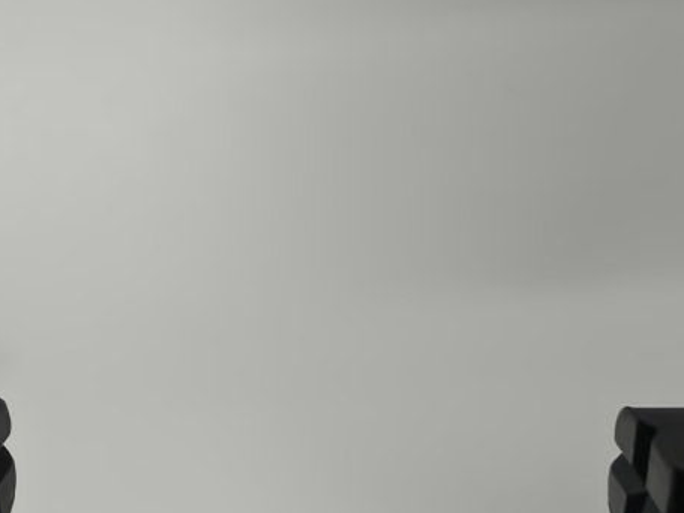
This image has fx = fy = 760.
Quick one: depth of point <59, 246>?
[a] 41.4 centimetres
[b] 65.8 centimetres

a

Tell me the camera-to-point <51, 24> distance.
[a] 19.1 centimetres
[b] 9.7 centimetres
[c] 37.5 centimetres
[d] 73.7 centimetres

c

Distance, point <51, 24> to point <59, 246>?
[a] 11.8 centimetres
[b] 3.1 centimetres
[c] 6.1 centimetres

a

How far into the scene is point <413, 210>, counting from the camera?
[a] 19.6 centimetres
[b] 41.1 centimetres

b

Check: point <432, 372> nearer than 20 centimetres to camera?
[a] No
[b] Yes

a

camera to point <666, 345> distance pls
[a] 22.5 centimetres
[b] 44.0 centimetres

b

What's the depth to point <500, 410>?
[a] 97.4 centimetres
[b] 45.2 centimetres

b

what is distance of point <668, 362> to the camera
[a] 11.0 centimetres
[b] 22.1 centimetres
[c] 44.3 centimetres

c

